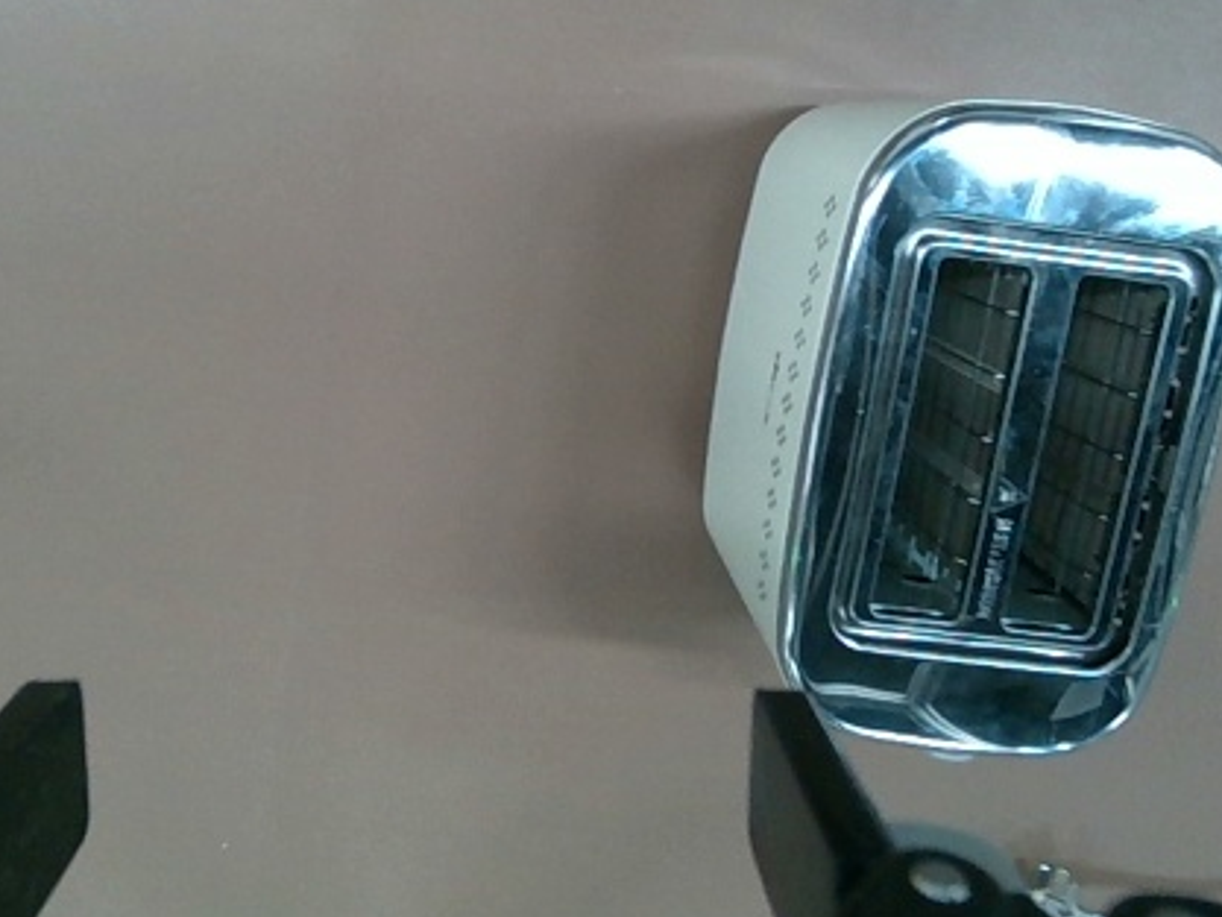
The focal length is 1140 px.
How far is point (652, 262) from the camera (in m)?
0.584
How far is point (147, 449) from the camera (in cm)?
59.5
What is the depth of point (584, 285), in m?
0.585
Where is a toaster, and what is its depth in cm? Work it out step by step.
Position in the image: (994, 294)
Edges: (896, 738), (1030, 104)
Span in pixels = √((1030 − 896)² + (738 − 104)²) = 648 px
Actual span ≈ 24.3 cm
Distance = focal length × actual span ÷ span in pixels = 1140 × 24.3 ÷ 648 = 42.8 cm
